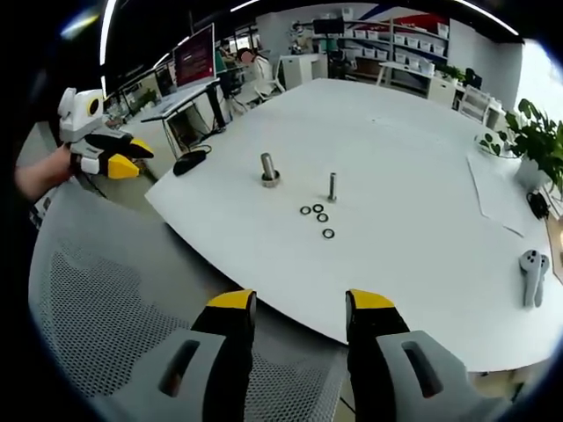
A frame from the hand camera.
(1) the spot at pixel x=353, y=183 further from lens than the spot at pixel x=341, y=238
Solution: yep
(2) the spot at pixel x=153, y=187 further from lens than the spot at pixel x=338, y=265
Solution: yep
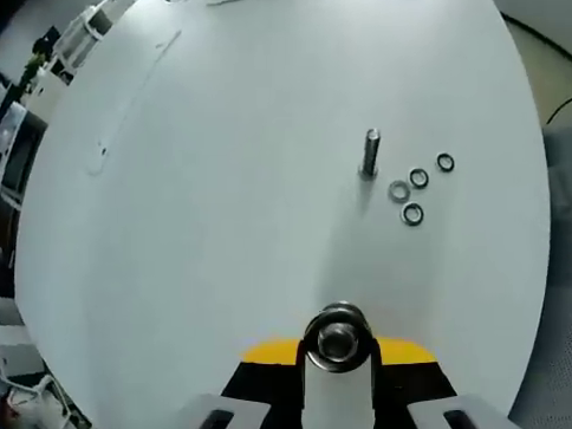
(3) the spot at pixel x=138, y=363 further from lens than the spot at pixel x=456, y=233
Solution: yep
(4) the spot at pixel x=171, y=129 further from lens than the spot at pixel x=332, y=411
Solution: yep
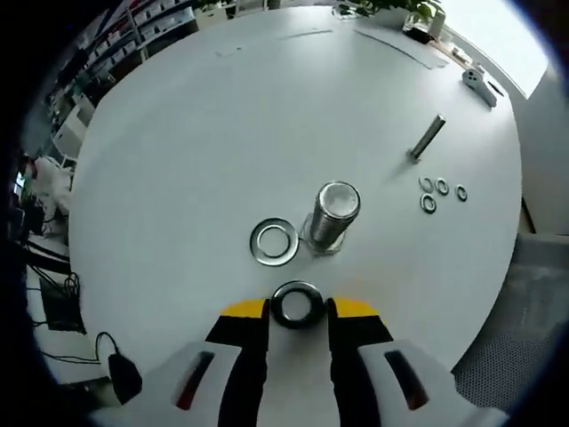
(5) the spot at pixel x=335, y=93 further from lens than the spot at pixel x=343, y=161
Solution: yep
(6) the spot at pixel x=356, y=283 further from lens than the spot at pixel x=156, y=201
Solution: nope
